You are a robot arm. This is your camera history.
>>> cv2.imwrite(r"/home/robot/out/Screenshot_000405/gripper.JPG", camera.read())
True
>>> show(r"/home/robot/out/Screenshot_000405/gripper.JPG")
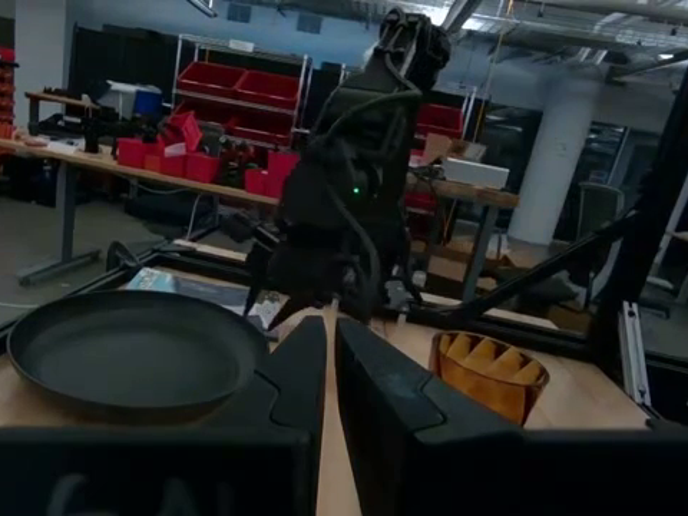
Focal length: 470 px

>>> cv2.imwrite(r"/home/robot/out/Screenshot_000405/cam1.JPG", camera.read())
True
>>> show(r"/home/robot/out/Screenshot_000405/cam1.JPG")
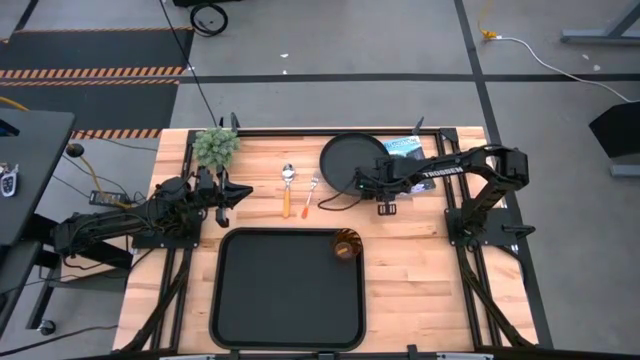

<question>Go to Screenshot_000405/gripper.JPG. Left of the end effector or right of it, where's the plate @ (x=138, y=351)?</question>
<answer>Left</answer>
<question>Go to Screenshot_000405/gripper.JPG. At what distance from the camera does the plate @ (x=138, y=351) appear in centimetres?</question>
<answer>Approximately 49.9 cm</answer>
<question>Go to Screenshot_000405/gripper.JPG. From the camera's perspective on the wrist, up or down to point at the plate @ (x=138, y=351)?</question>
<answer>Down</answer>
